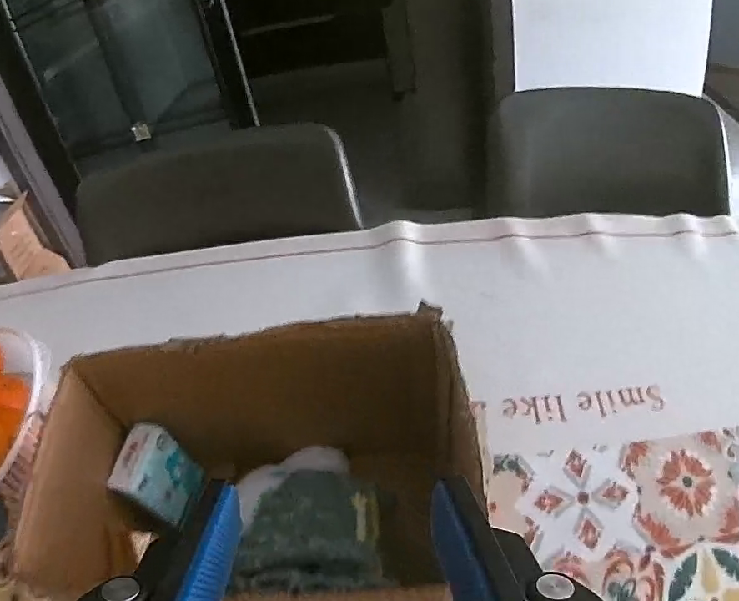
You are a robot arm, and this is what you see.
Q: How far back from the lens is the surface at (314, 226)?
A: The surface at (314, 226) is at a depth of 59.8 centimetres.
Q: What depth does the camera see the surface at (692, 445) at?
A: Along the camera's viewing axis, the surface at (692, 445) is 34.5 centimetres out.
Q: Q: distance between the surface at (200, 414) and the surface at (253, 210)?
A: Measured in 3D, the distance from the surface at (200, 414) to the surface at (253, 210) is 32.8 centimetres.
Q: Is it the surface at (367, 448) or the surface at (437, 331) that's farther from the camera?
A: Looking at the surface at (367, 448) and the surface at (437, 331), the one further back is the surface at (367, 448).
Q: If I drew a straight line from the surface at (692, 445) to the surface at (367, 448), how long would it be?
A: The distance separating the surface at (692, 445) and the surface at (367, 448) is roughly 26.5 centimetres.
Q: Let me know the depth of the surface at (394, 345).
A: The distance between the lens and the surface at (394, 345) is 28.5 centimetres.
